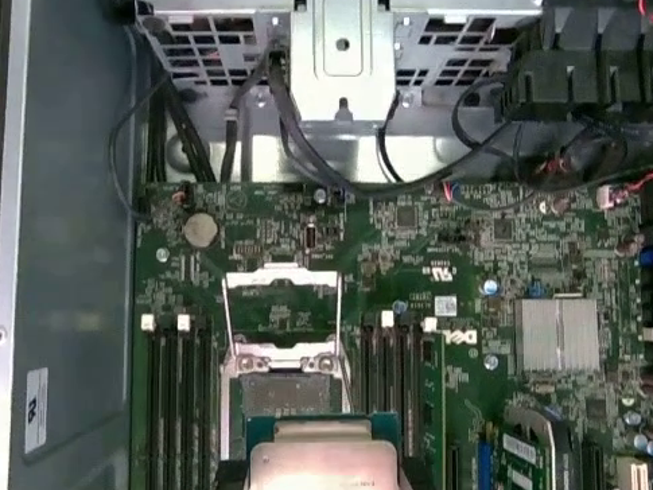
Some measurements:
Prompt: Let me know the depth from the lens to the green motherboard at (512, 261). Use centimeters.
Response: 32.6 centimeters

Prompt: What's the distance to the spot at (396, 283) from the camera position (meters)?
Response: 0.321 meters

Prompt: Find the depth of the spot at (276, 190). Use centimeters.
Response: 32.4 centimeters

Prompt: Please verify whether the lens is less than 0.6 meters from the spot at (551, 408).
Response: Yes

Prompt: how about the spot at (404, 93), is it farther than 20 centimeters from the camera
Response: Yes

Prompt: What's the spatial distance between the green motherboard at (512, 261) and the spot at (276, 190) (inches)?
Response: 5.8 inches

